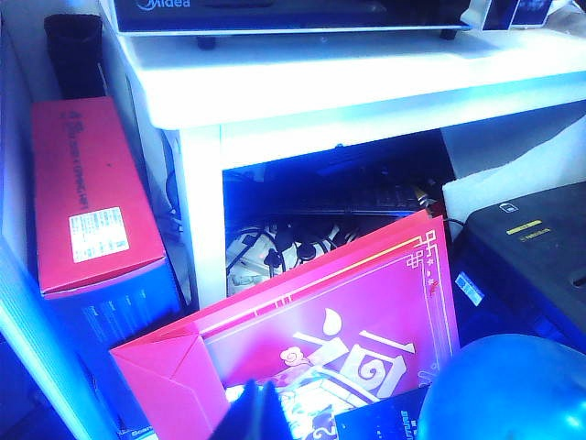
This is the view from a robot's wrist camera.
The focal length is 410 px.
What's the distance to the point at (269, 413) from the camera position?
0.082 meters.

